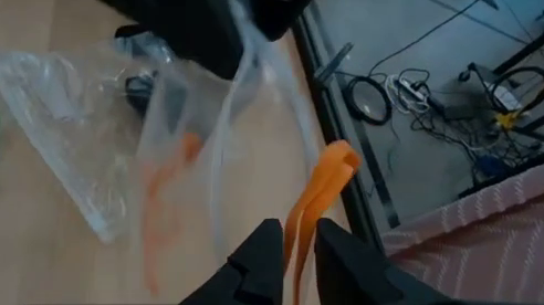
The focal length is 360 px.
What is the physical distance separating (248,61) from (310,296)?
26.7 cm

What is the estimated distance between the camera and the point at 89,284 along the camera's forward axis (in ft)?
0.793

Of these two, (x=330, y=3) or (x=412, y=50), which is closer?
(x=330, y=3)

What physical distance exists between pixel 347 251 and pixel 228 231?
9.85 inches

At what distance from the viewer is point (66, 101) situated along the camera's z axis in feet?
0.979

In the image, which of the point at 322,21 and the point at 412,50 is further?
the point at 412,50

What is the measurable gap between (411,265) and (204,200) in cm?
83.7

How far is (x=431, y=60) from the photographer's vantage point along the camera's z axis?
2.541 m

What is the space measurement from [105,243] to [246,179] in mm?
144

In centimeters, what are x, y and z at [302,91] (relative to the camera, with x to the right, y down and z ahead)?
(3.9, -7.9, 47.5)

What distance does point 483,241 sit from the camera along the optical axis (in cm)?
83.9

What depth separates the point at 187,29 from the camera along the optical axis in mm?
129

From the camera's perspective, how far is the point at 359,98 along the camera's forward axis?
183.3cm

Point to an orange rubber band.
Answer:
(314,197)

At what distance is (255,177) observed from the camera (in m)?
0.365

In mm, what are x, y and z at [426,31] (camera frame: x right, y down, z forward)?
(1147, -900, 2764)

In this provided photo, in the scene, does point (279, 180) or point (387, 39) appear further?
point (387, 39)

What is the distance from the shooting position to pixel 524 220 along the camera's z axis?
77.7 cm
